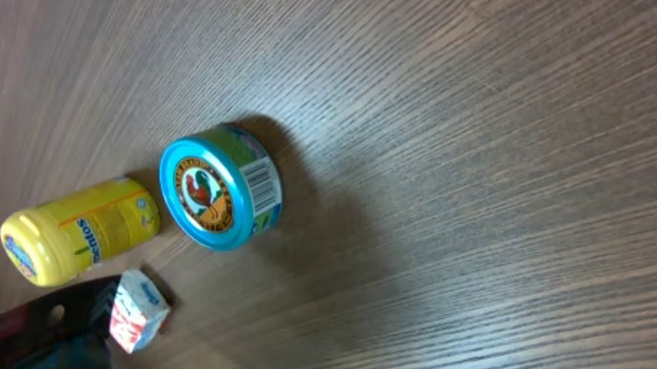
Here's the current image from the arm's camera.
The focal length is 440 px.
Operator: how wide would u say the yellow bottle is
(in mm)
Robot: 49 mm
